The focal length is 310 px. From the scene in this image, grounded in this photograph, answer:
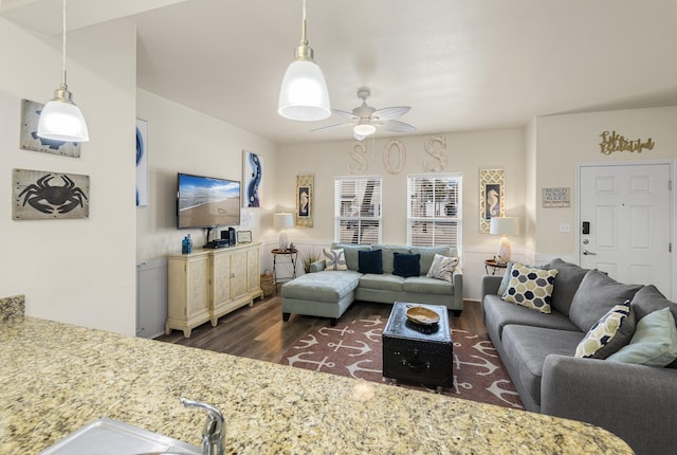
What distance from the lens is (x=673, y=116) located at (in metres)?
3.71

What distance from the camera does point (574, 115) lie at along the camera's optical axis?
3994mm

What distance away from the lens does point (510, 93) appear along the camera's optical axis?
3365 millimetres

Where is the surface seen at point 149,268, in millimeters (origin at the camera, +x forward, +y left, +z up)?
(3381, 2036, -439)

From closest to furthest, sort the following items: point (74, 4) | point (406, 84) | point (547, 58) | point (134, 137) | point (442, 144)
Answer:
point (74, 4) < point (134, 137) < point (547, 58) < point (406, 84) < point (442, 144)

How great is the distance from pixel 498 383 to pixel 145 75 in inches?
165

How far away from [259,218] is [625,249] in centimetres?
521

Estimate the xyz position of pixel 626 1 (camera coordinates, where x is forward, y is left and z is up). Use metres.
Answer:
(1.90, -1.75, 1.37)

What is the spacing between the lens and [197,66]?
2814mm

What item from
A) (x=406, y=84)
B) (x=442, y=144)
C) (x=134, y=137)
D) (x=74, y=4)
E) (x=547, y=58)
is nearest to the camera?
(x=74, y=4)

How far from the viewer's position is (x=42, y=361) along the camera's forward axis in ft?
3.56

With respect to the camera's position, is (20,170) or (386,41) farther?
(386,41)

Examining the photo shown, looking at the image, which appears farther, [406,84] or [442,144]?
[442,144]

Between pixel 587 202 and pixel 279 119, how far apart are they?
13.8 feet

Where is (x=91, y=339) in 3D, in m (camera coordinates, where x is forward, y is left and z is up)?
(1.26, 1.00, -0.45)

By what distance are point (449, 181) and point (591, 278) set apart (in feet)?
9.24

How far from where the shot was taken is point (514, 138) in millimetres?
4777

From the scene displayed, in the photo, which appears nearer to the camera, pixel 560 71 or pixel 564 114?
pixel 560 71

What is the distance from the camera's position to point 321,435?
725mm

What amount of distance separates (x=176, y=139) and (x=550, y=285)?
172 inches

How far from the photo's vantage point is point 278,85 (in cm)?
319

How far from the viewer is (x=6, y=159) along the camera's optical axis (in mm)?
1546

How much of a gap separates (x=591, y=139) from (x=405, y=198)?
2.55 m
